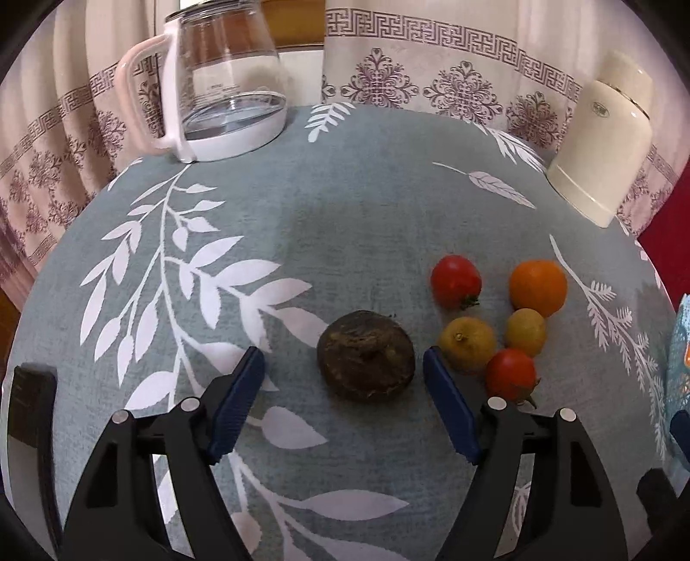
(1) A list sorted from nearest to farthest from the camera puts the pink handle before the dark brown fruit at x=365, y=353. Is that order wrong or correct?
Solution: wrong
(2) To retreat from the pink handle, should a gripper at the image's centre head right or left in the picture?
Solution: right
(3) Using clock directions with 12 straight ahead, is the smaller orange at x=537, y=283 nearer 9 o'clock or 3 o'clock for someone in front of the camera facing it?
Solution: 9 o'clock
(4) Towing the dark brown fruit at x=365, y=353 and the pink handle away from the lens together, is the pink handle the trailing one?
Solution: no
(5) If this photo were flipped vertically, which side of the smaller orange at x=537, y=283 would the dark brown fruit at x=365, y=353 appear on, left or right?
Solution: left
(6) Exchanging the dark brown fruit at x=365, y=353 with the pink handle, does the dark brown fruit at x=365, y=353 travel toward the image's right or left side?
Solution: left
